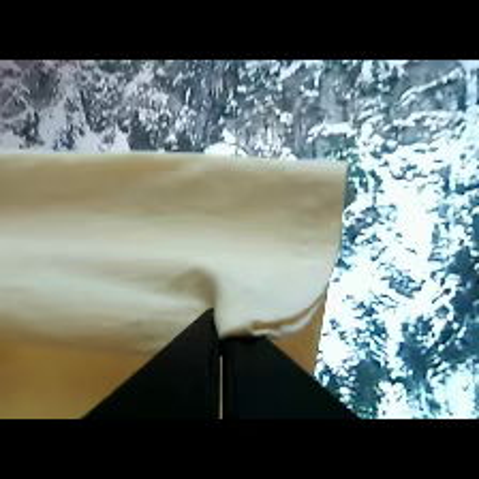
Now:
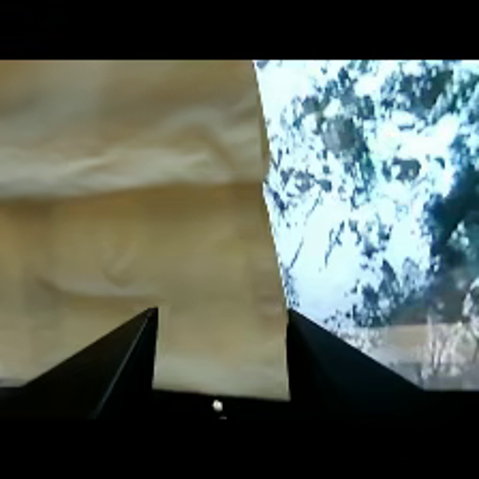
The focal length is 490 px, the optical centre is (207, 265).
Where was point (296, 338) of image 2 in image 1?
on the gripper
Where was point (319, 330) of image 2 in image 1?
on the gripper
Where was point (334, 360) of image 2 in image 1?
on the gripper
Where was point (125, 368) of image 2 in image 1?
on the gripper
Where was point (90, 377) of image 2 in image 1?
on the gripper
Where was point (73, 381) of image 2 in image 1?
on the gripper
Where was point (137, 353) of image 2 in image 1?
on the gripper
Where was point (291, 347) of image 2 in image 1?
on the gripper
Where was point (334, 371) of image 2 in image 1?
on the gripper
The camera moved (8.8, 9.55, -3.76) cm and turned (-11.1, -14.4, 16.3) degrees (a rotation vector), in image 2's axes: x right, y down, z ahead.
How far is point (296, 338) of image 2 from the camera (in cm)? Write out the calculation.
Match in image 1: it moves with the camera, so can't triangulate
Estimated depth ~ 14.8 cm
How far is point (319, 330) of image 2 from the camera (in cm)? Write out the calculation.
Match in image 1: it moves with the camera, so can't triangulate
Estimated depth ~ 14.6 cm
